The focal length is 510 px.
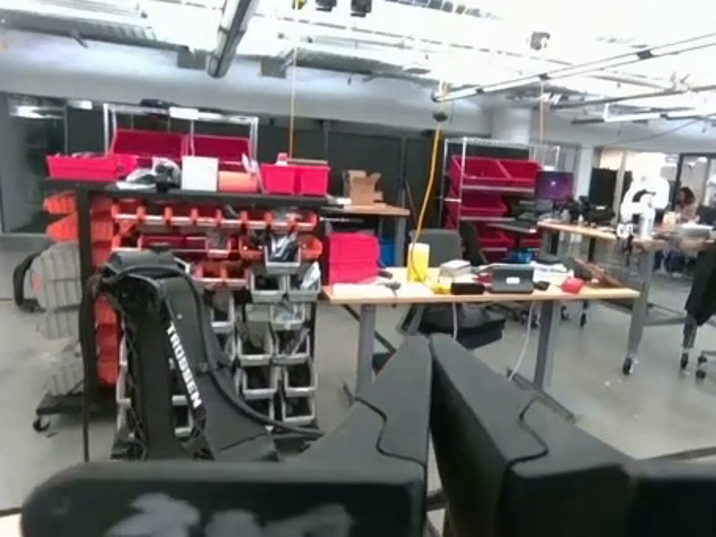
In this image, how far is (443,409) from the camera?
8.5 cm

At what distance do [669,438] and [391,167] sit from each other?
351.2 centimetres

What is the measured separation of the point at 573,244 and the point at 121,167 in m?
3.62

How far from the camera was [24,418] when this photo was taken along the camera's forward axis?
8.606 ft

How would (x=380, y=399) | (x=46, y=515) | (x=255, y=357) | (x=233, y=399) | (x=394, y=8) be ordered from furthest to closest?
(x=394, y=8), (x=255, y=357), (x=233, y=399), (x=380, y=399), (x=46, y=515)

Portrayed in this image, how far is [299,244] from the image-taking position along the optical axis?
228.3 centimetres

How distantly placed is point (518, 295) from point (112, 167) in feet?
6.73

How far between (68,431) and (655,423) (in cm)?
322.5

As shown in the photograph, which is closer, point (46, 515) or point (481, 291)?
point (46, 515)

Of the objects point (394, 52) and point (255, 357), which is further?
point (394, 52)

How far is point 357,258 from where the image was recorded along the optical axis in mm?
2574

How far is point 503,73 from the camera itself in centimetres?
530.6

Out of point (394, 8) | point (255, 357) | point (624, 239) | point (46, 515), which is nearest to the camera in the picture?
point (46, 515)

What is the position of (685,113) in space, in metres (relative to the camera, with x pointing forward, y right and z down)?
(5.296, 3.516, -1.660)

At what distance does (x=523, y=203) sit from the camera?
204.26 inches

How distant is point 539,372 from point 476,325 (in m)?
0.55

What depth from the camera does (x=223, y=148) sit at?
3.97 m

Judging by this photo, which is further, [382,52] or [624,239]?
[382,52]

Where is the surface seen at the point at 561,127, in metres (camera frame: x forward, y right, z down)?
(5.466, 2.225, -1.535)

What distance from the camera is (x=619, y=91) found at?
17.526 ft

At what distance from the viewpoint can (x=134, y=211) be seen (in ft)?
7.19

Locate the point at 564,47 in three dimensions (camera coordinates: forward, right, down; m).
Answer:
(5.018, 2.078, -2.217)

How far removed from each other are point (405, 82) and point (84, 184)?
3919 mm
